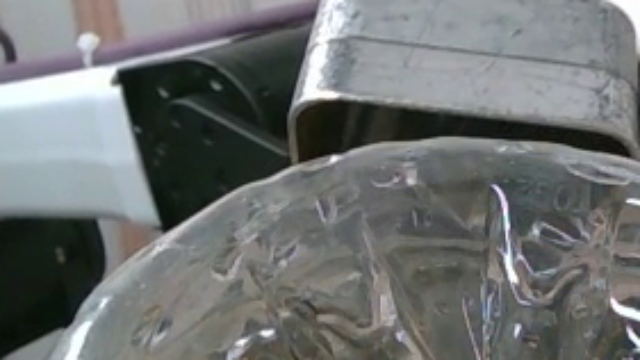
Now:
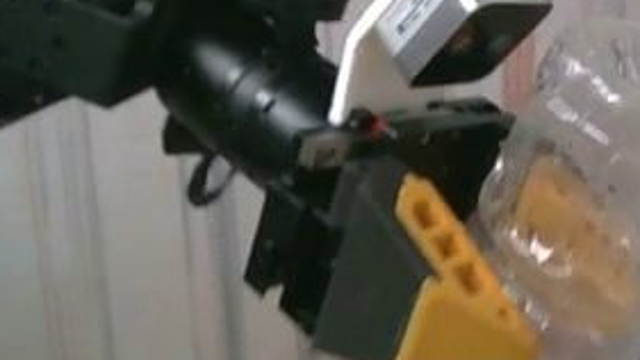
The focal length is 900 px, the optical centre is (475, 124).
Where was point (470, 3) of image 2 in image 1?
moved
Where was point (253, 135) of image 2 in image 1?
moved
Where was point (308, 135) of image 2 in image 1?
moved
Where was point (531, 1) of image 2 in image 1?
moved
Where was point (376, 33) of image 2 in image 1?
moved
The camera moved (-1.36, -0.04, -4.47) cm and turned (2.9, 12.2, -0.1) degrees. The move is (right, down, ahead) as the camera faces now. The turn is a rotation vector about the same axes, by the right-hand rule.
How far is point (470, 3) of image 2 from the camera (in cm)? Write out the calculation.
In image 1: it moved, so can't triangulate
Estimated depth ≈ 26.2 cm
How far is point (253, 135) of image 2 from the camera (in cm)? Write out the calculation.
In image 1: it moved, so can't triangulate
Estimated depth ≈ 32.3 cm
